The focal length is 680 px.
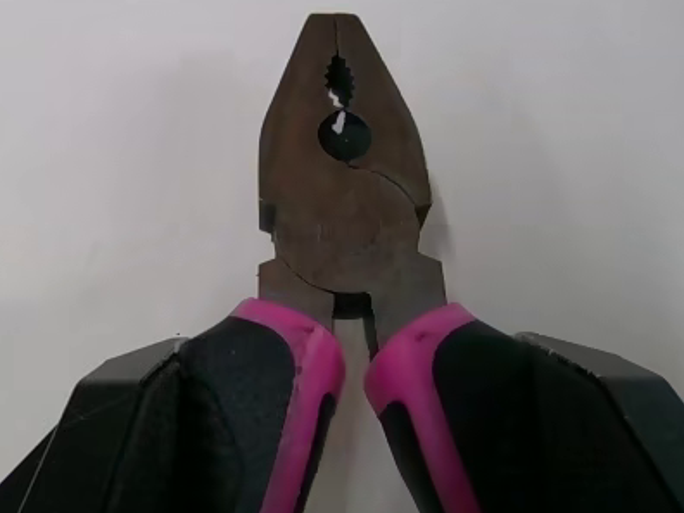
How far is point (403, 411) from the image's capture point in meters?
0.083

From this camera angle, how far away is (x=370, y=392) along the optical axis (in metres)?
0.092

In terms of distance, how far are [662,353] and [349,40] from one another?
8.4 cm

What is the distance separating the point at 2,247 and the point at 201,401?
0.071 metres

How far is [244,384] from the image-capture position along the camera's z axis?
82 millimetres

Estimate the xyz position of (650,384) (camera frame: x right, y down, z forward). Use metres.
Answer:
(0.031, 0.013, 0.070)

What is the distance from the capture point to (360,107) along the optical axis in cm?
11.9

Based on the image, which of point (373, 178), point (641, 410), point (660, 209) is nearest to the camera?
point (641, 410)

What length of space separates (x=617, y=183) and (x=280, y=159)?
8.3 centimetres

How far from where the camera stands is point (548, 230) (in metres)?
0.145

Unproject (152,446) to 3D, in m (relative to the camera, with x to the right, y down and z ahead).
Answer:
(-0.020, 0.020, 0.068)

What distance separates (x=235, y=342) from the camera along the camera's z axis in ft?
0.282

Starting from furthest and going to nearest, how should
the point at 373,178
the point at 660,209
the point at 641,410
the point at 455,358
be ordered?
the point at 660,209
the point at 373,178
the point at 455,358
the point at 641,410

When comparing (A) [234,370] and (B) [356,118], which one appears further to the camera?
(B) [356,118]

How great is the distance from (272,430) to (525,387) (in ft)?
0.104

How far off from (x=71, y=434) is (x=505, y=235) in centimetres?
10.0

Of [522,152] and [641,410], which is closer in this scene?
[641,410]

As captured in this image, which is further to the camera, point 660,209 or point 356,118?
point 660,209

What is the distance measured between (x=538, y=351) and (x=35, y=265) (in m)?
0.094

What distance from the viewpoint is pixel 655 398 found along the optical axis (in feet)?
0.223

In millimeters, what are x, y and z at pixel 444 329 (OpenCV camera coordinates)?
(13, 10, 90)

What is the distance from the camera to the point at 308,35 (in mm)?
126

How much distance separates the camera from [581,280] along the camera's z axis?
140 millimetres
